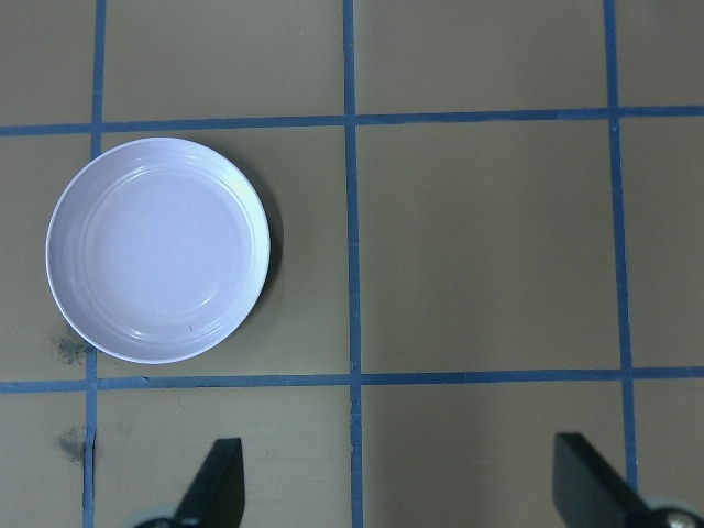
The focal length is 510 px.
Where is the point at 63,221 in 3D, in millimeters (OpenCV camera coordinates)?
(-262, -35, 450)

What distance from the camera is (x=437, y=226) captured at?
18.16 inches

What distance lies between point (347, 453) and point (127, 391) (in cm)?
20.5

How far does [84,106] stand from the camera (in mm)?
480

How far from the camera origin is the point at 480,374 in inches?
17.70

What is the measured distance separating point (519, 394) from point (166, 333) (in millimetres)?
318

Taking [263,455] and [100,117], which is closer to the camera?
[263,455]

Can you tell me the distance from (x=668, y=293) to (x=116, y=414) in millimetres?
505

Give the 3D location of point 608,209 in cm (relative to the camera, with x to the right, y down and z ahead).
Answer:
(22.6, -4.7, 45.8)

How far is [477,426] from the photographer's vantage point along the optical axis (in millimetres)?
446

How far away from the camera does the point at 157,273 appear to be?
46.2cm

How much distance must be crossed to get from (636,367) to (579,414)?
0.213ft

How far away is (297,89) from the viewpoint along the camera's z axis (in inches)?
18.71

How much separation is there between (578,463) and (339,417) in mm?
341

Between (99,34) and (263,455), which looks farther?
(99,34)

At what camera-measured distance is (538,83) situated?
18.46 inches

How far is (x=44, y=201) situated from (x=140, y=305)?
0.446 ft

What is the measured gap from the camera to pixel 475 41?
0.474 m

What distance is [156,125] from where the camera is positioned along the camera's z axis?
0.476m

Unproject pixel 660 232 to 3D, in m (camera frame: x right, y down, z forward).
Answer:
(0.271, -0.026, 0.455)
